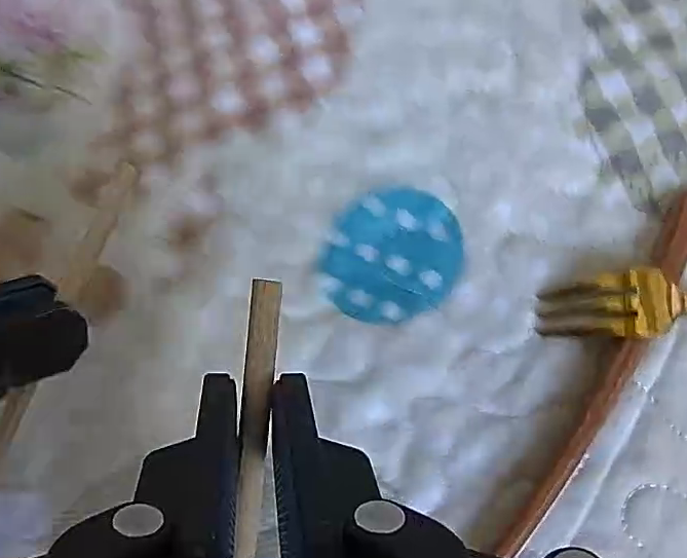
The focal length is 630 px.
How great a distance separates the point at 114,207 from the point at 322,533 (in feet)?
0.520

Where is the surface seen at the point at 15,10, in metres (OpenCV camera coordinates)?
(-0.100, -0.083, 0.164)

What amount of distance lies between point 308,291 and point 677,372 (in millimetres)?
108

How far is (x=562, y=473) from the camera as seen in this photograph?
0.487 ft

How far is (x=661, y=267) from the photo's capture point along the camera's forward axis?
0.157 meters

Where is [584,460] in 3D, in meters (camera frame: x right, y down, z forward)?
(0.064, 0.047, 0.153)

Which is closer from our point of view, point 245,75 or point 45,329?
point 45,329

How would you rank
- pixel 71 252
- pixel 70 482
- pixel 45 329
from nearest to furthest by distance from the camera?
1. pixel 45 329
2. pixel 70 482
3. pixel 71 252

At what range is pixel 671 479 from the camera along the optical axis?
0.479 ft

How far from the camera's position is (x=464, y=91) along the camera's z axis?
191mm

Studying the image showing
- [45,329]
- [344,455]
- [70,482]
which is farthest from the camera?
[70,482]

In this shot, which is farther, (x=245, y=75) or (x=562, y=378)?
(x=245, y=75)

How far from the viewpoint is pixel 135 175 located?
21.1cm

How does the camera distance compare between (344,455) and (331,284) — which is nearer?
(344,455)

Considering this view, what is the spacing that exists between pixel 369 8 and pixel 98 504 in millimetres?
188

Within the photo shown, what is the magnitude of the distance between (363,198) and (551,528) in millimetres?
108

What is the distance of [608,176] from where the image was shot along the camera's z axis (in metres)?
0.172

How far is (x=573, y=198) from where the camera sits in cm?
17.3

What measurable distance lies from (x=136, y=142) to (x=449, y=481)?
0.155m

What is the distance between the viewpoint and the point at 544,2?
0.628 feet

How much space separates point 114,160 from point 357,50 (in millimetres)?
95

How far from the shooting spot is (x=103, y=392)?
19.0 cm

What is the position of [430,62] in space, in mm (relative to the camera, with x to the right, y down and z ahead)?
(30, -69, 196)
